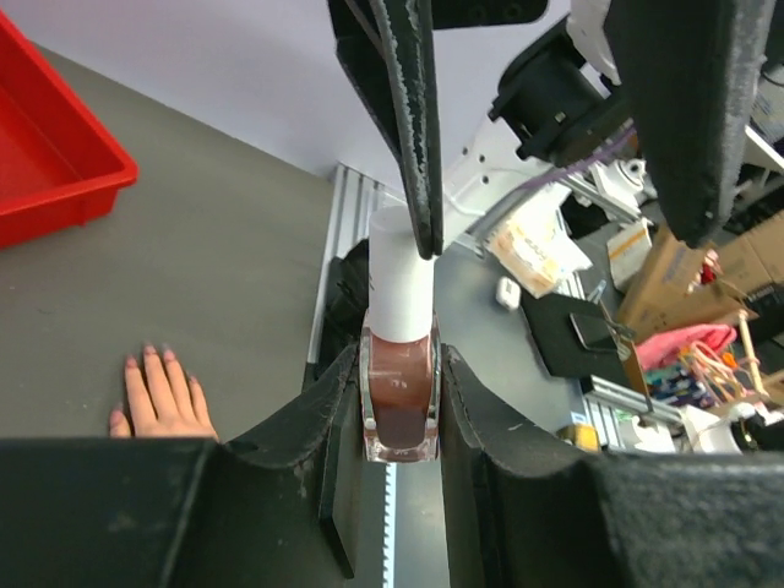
The white cap at [401, 276] is approximately fifteen millimetres in width.
The distance between the lens and the white cap at [401, 276] is one hundred ten millimetres.
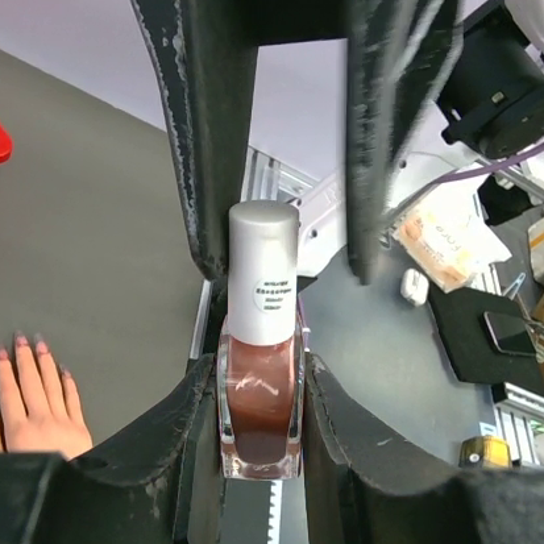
The small nail-polish bottle is approximately nineteen millimetres in width.
The distance between the lens and the small nail-polish bottle is one hundred seventeen millimetres.
